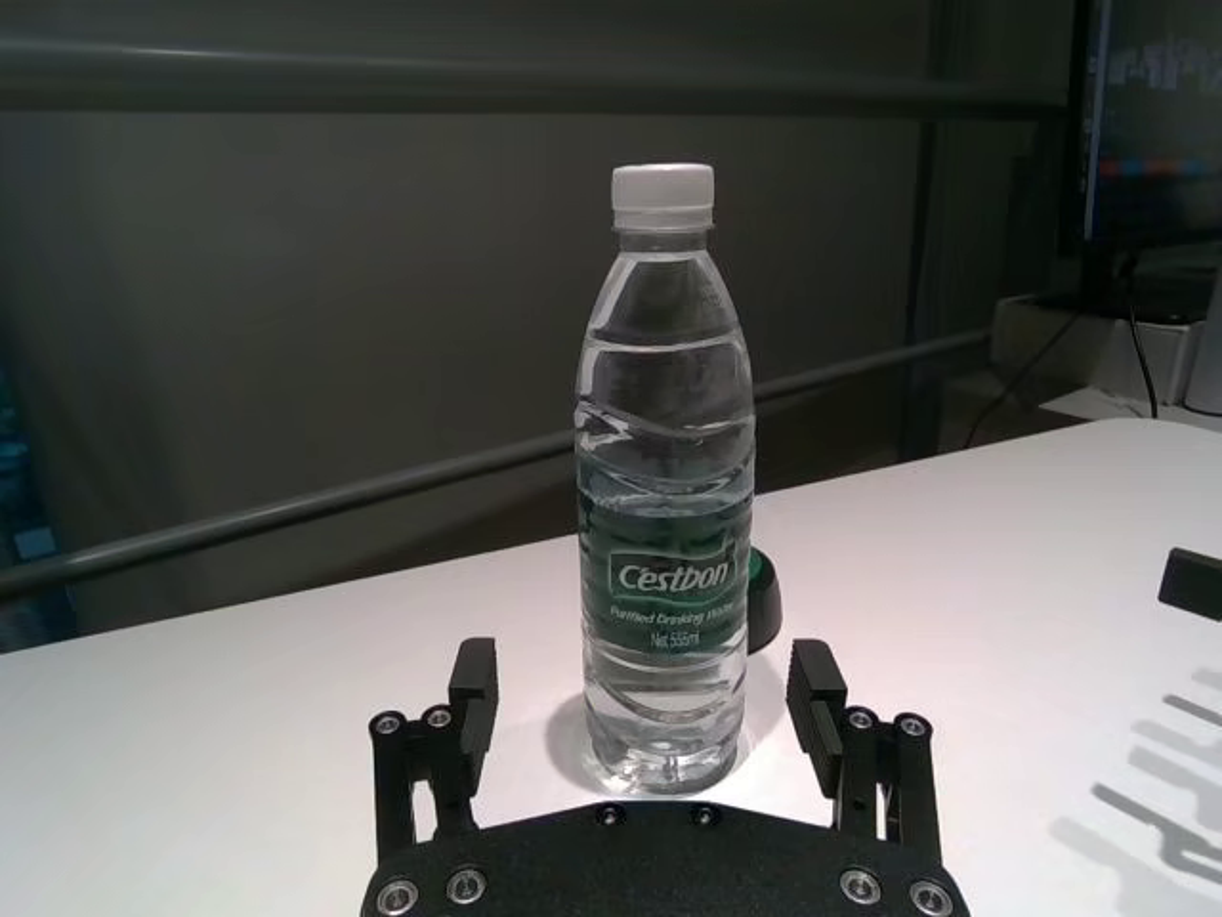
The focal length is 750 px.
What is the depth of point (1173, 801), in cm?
27.5
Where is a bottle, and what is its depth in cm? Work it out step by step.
Location: (663, 419)
Opposite edges: (577, 478), (753, 478)
Apparent size = 753 - 577 = 176 px
Actual size ≈ 6.1 cm
Depth = focal length * actual size / apparent size = 750 * 6.1 / 176 = 26.0 cm
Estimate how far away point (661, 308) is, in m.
0.239
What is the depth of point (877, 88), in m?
0.980
